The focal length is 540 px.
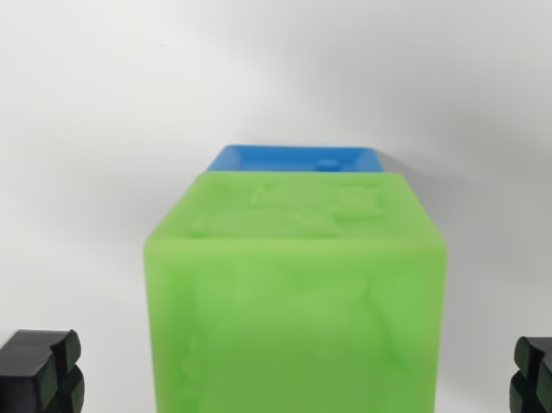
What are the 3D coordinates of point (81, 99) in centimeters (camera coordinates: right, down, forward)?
(-6.7, -3.7, 19.5)

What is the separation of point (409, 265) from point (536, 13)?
12.6 centimetres

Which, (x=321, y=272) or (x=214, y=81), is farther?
(x=214, y=81)

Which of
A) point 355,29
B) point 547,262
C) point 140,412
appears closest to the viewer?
point 355,29

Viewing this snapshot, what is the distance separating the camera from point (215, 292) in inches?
3.90

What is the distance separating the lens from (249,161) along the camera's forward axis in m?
0.184

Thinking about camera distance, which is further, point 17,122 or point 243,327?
point 17,122

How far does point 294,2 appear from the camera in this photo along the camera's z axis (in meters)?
0.181

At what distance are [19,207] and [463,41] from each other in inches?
6.64

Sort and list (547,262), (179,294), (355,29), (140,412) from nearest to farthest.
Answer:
1. (179,294)
2. (355,29)
3. (547,262)
4. (140,412)

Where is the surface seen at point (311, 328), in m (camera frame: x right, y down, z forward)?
(0.007, 0.023, 0.102)

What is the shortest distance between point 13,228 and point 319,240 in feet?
0.498

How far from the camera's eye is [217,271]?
0.322 feet

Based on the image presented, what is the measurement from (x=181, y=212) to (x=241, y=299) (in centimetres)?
2.6

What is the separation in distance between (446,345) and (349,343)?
0.128 meters

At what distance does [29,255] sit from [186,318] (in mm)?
136

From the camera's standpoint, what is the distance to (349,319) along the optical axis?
10.1 cm

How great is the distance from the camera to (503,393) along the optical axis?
220 mm

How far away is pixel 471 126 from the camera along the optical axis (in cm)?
18.9

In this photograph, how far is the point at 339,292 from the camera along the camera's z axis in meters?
0.100

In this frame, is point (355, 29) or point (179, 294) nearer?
point (179, 294)

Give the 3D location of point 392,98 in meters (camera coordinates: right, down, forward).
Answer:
(0.041, -0.038, 0.188)

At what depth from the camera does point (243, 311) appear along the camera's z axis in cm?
10.1
